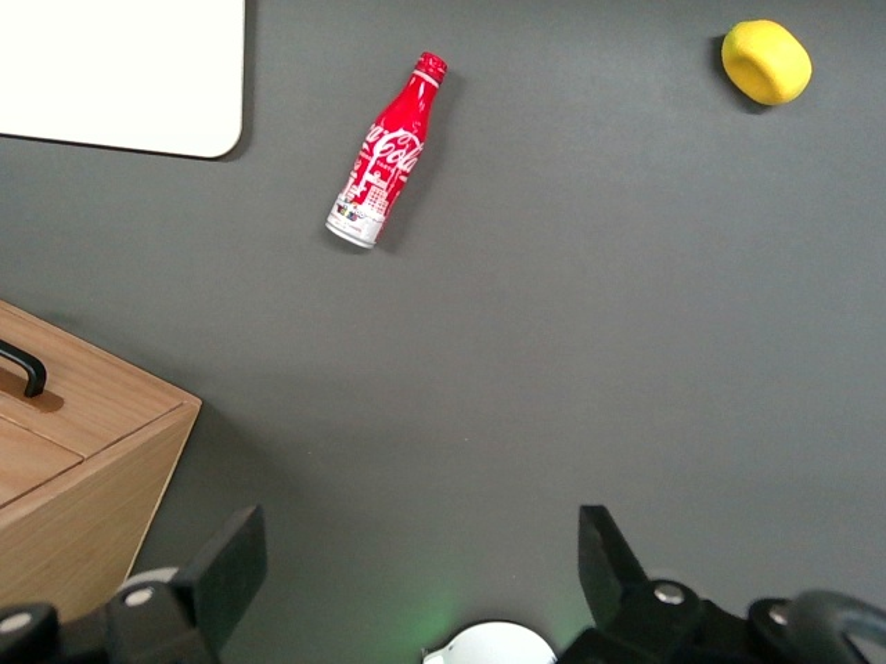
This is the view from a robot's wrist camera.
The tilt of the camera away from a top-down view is 12 degrees.
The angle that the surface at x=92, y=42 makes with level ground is 0 degrees.
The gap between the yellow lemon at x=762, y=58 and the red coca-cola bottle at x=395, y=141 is 25.1cm.
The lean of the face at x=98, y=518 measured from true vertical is 2 degrees.
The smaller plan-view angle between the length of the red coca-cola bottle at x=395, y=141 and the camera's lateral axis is 62 degrees.
